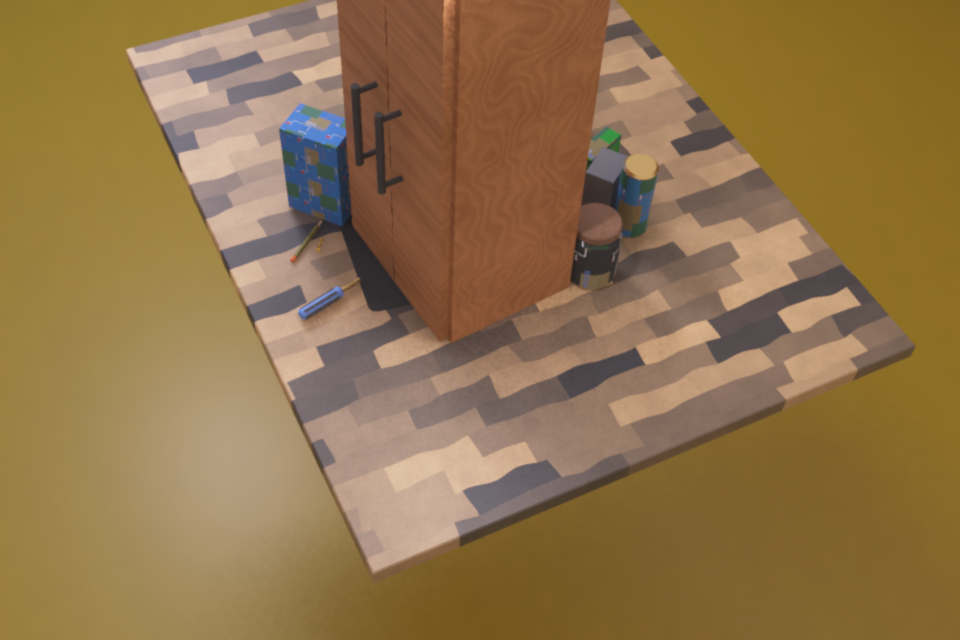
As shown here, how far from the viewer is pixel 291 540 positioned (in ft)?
8.234

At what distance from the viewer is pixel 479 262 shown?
163.0 centimetres

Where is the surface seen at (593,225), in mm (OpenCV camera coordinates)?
(161, -134, 1733)

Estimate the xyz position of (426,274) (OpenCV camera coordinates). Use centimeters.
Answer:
(-7.3, -6.2, 166.3)

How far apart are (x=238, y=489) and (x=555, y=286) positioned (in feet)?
3.570

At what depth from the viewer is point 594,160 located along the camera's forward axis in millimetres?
1847

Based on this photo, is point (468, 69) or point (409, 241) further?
point (409, 241)

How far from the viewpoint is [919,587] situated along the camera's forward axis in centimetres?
249.3

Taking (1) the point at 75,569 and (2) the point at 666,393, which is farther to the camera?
(1) the point at 75,569

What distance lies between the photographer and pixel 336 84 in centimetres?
206.4

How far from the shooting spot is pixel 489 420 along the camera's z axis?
1.658 metres

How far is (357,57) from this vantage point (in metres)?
1.552

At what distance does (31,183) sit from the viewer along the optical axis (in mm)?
3101

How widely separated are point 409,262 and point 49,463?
1.275 m

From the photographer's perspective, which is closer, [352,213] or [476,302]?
[476,302]

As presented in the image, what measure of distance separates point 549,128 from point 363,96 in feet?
0.847

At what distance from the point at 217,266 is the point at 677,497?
1.223 meters

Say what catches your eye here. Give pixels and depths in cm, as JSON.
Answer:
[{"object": "box", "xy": [316, 164], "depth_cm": 178.0}, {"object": "jar", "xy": [596, 246], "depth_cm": 173.1}]
